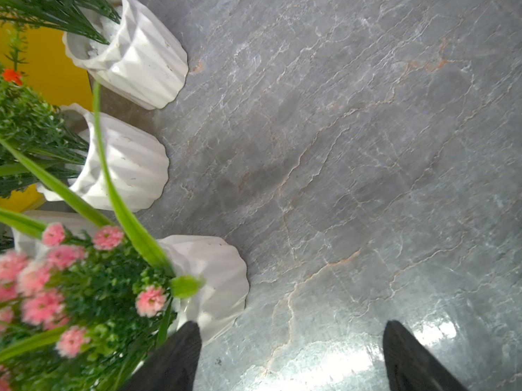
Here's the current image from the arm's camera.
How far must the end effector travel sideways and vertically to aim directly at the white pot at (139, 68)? left by 0.153 meters, up by 0.094 meters
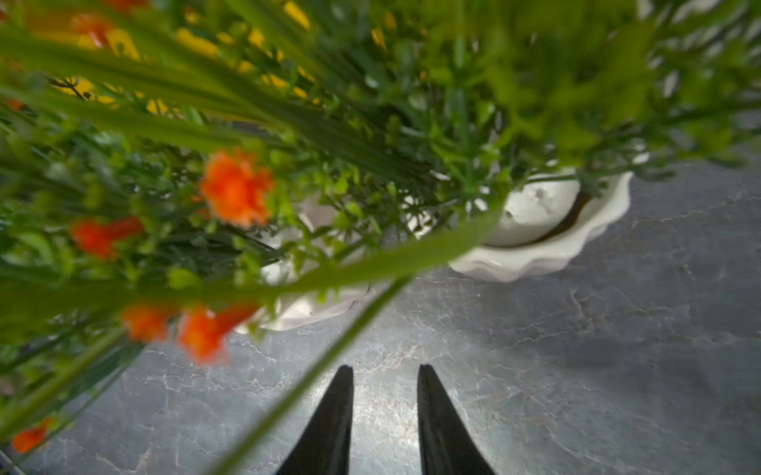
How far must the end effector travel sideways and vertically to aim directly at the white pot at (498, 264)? right by 0.040 meters, up by 0.036 meters
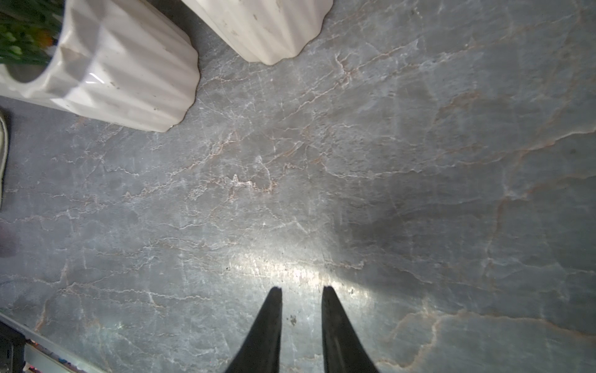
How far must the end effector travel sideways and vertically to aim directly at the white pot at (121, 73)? left by 0.112 meters, up by 0.086 meters
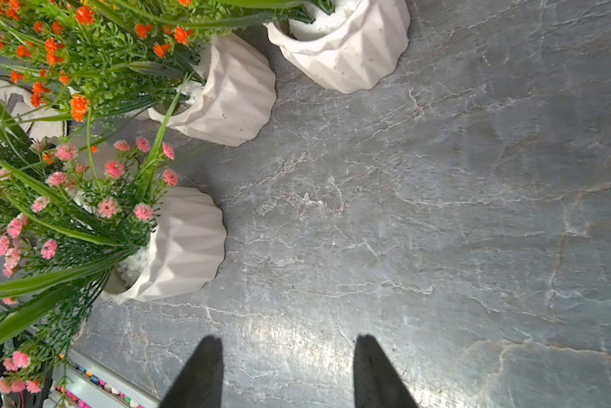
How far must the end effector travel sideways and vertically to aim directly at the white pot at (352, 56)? right by 0.043 meters, up by 0.033 meters
